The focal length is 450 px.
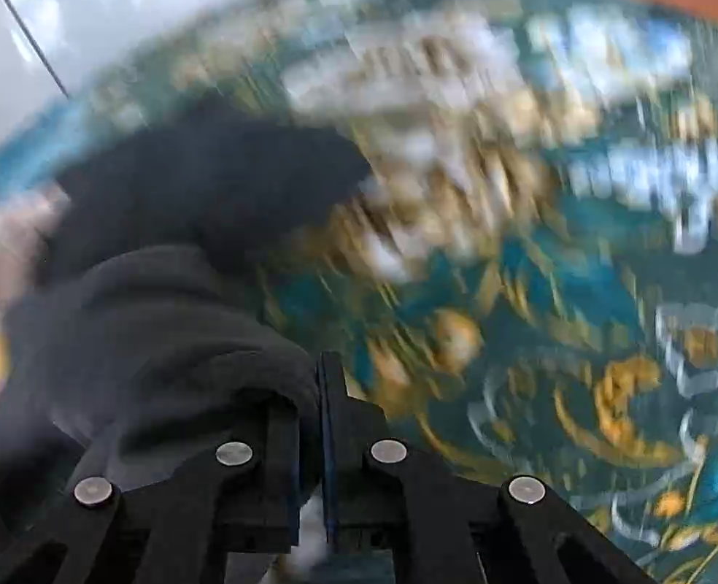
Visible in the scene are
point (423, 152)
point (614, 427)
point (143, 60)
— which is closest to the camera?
point (614, 427)

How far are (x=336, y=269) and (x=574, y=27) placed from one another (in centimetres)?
40.1

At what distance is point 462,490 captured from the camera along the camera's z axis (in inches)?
2.85

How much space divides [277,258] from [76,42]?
1573mm

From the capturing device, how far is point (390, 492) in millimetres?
75

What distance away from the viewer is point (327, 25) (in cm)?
62.7

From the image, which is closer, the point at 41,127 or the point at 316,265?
the point at 316,265

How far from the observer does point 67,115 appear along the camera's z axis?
0.914 meters

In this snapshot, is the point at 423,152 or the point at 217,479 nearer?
the point at 217,479

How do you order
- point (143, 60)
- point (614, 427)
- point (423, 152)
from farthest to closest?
point (143, 60) > point (423, 152) > point (614, 427)

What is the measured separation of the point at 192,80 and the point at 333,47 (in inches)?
11.12

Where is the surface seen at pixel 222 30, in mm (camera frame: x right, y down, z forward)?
(-291, -579, 838)

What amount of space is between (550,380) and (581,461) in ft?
0.153

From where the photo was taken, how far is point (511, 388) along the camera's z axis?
22.0 centimetres

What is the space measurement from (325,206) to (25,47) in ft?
5.334

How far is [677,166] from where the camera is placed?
0.843 feet

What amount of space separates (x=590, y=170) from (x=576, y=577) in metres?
0.296

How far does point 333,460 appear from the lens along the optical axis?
81 mm

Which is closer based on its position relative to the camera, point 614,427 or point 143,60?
point 614,427

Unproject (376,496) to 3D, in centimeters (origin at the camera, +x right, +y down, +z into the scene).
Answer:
(0.4, 3.7, 7.4)

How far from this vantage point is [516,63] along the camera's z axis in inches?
15.58

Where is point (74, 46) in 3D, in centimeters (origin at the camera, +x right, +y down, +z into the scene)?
(-102.9, -89.5, 121.7)

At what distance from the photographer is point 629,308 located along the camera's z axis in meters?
0.219
